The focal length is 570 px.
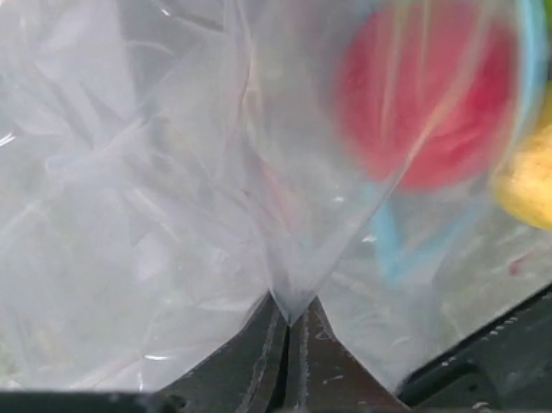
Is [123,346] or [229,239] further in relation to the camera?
[123,346]

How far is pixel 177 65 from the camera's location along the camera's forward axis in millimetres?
239

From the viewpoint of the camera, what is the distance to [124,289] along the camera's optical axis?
0.275 meters

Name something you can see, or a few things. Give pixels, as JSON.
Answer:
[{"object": "clear zip-top bag", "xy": [120, 144]}, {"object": "red apple", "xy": [423, 87]}]

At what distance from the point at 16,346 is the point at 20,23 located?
0.160 metres

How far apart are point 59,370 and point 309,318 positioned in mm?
222

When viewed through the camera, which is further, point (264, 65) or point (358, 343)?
point (358, 343)

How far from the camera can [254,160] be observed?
0.251 m

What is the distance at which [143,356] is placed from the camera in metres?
0.285

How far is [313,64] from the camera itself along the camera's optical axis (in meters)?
0.240

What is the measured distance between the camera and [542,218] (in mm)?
244

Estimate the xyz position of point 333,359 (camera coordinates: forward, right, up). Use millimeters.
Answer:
(95, 10, -26)

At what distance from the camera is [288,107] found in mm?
245

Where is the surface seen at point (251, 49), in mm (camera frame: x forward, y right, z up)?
(239, -10, 65)

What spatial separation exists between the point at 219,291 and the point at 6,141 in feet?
0.366

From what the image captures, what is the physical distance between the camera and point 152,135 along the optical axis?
0.244 m

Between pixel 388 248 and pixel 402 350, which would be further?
pixel 402 350

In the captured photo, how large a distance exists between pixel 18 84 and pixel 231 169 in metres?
0.091
